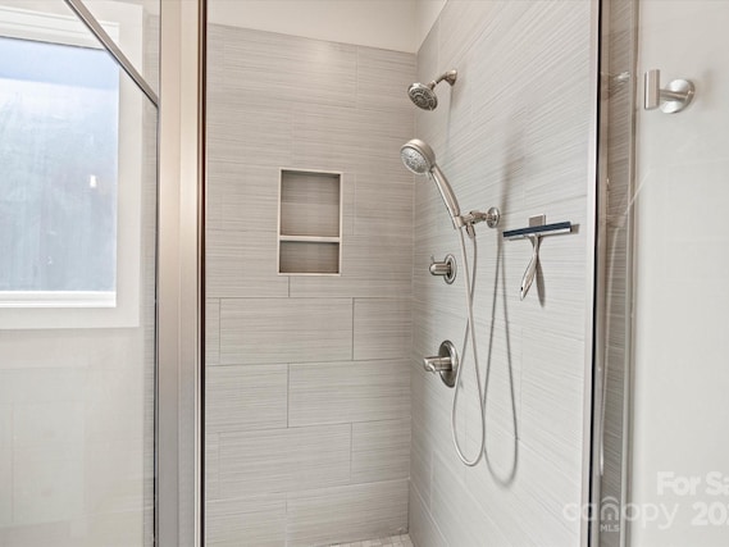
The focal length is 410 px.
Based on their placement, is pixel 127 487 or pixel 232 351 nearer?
pixel 127 487

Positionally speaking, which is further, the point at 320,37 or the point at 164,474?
the point at 320,37

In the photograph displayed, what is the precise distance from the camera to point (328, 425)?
63.4 inches

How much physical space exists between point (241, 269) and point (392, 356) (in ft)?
2.23

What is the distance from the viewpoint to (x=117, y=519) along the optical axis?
734 millimetres

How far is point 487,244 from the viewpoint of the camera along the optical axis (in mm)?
1095

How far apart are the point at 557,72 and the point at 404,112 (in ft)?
3.00

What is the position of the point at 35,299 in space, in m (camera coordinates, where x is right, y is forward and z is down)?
(-0.44, 0.57, 0.03)

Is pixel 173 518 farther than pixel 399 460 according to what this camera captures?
No

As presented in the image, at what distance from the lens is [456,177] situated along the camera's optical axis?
4.30ft

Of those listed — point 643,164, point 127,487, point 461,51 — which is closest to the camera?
point 643,164

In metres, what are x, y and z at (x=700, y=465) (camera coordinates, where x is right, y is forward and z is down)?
(0.44, 0.53, 0.25)

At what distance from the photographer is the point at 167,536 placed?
2.27 feet

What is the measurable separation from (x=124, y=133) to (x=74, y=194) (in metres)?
0.14

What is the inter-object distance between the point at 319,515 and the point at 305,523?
0.19 ft

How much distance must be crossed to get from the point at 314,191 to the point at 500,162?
0.79 m

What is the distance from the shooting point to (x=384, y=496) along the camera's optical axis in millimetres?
1664

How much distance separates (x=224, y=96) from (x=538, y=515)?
5.20 ft

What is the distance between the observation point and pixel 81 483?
663mm

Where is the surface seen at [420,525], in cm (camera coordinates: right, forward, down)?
(22, 155, 96)

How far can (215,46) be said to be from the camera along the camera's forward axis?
1506 millimetres

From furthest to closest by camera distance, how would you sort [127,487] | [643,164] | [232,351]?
[232,351]
[127,487]
[643,164]

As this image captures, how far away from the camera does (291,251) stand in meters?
1.60
